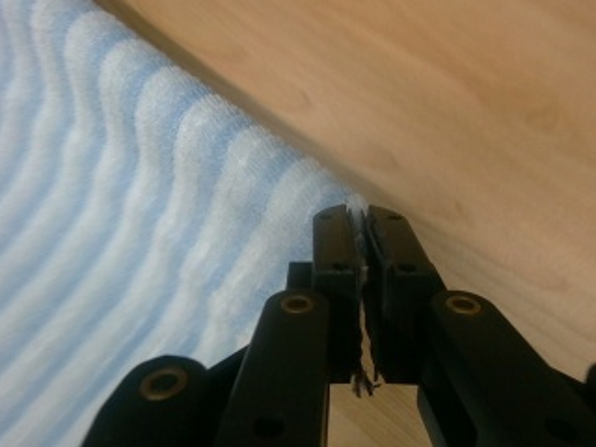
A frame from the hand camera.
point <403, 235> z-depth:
3.7 in
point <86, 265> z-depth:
7.1 in
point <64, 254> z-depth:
7.2 in
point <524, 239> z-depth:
6.4 in
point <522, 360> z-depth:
2.2 in
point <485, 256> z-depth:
6.4 in
